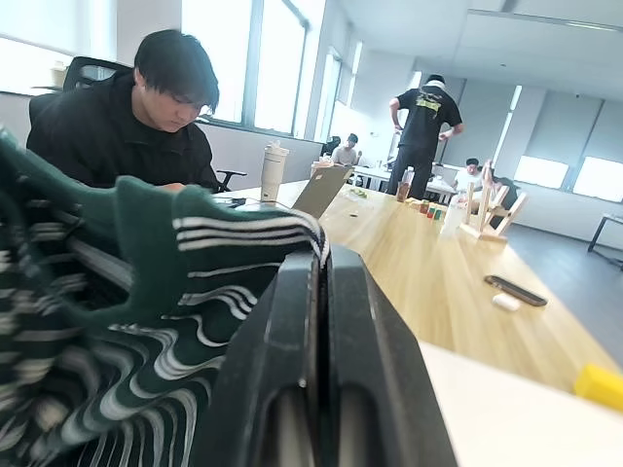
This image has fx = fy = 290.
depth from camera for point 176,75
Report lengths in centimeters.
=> The z-distance from the camera to point 176,75 is 77.7 cm.
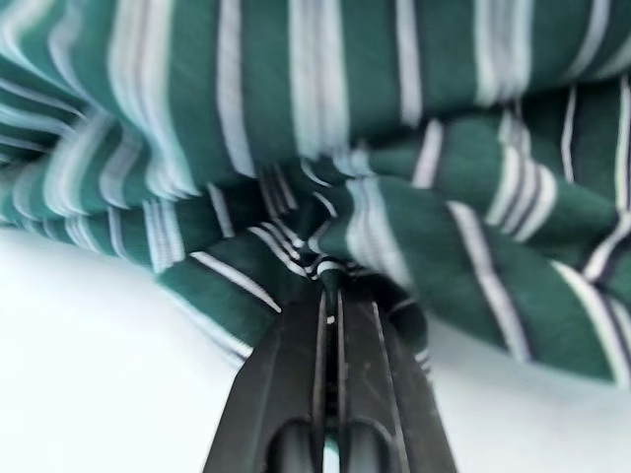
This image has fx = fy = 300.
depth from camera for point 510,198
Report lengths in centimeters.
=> The z-distance from the camera to point 510,198 is 6.5 cm.
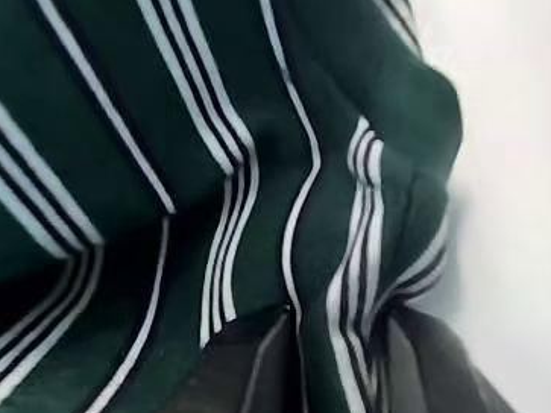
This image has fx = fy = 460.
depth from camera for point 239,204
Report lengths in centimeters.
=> The z-distance from the camera to point 239,204 is 10.8 cm.
